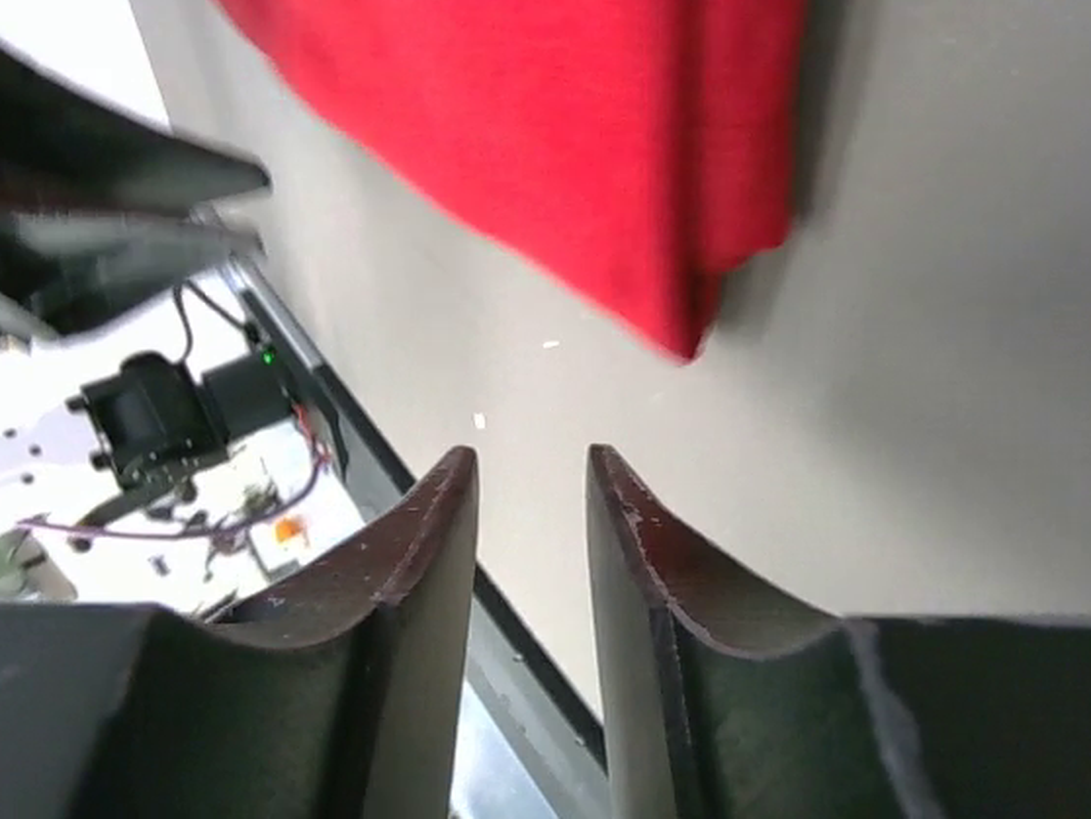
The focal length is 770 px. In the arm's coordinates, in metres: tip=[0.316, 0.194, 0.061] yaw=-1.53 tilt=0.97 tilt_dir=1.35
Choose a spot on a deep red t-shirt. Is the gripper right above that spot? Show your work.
Deep red t-shirt: pixel (564, 55)
Spot straight below the gripper: (719, 365)
Gap right in the picture ≈ -0.023 m
Gap up in the picture ≈ 0.067 m
Picture right, in the arm's axes = (cos(yaw), sin(yaw)) = (cos(-1.53), sin(-1.53)) = (0.041, -0.999)
Picture up, in the arm's axes = (-sin(yaw), cos(yaw)) = (0.999, 0.041)
Move = gap right · picture right + gap up · picture up = -0.023 · (0.041, -0.999) + 0.067 · (0.999, 0.041) = (0.066, 0.026) m
Goal = tip + move = (0.316, 0.194) + (0.066, 0.026) = (0.382, 0.220) m
Distance to move = √(0.066² + 0.026²) = 0.071 m
Lined up (within 0.02 m)? 0.071 ≥ 0.02, so no
